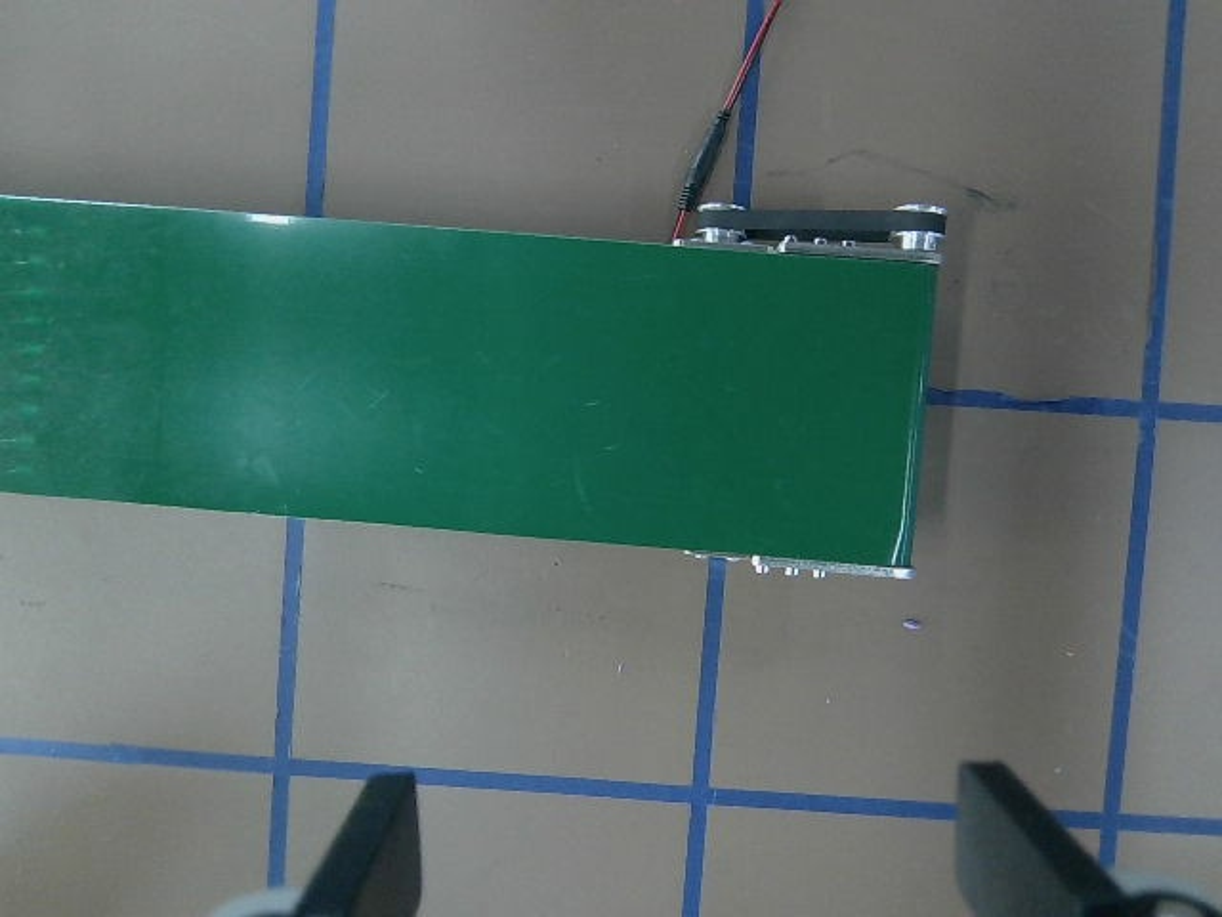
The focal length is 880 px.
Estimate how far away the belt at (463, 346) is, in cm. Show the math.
True size: about 14.5 cm
Opposite edges: (454, 528), (469, 232)
Size in the image = sqrt((469 - 454)^2 + (528 - 232)^2) = 296 px
Distance = focal length * true size / size in the image = 880 * 14.5 / 296 = 43.1 cm
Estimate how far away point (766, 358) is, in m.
0.43
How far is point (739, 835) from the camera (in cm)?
51.9
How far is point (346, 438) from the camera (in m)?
0.43
